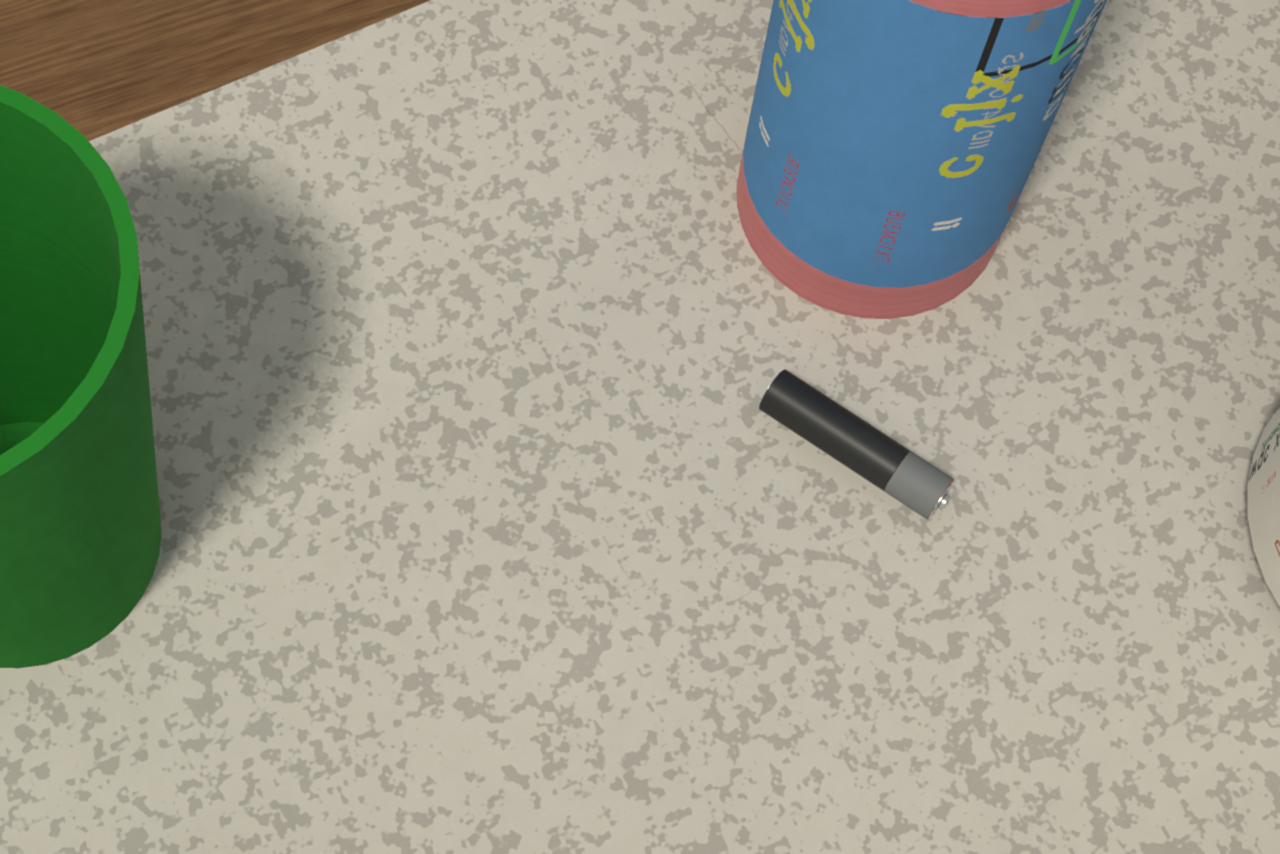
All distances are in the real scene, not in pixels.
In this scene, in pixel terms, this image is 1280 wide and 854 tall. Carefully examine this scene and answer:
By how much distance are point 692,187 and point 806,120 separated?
0.224 ft

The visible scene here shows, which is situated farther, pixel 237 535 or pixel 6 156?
pixel 237 535

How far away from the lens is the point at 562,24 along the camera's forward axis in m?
0.51

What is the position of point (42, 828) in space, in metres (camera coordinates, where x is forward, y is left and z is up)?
(0.419, 0.117, -0.079)

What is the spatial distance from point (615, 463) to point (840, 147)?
0.09 meters

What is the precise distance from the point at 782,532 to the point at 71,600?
148 millimetres

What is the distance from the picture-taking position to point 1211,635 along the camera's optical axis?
45.2 cm

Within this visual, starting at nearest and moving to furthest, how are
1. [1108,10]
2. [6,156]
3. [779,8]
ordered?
[6,156], [779,8], [1108,10]

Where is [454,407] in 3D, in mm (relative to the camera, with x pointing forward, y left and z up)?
(462, 40, 4)

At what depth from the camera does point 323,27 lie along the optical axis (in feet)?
4.65

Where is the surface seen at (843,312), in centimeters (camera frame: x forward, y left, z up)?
(47.7, -4.6, 2.6)

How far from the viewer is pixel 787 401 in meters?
0.46

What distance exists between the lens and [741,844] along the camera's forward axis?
0.43 m

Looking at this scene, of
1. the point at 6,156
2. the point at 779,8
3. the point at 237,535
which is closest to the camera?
the point at 6,156

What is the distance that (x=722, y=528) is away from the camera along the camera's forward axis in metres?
0.45

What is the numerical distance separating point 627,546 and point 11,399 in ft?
0.43

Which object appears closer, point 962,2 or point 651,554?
point 962,2

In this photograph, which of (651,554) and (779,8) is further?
(651,554)

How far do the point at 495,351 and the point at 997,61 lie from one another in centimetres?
13.6

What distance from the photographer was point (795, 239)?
0.46 metres

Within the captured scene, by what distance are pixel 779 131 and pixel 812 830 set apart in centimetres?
14.2

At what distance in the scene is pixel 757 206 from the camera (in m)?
0.47

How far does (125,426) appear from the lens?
14.26 inches
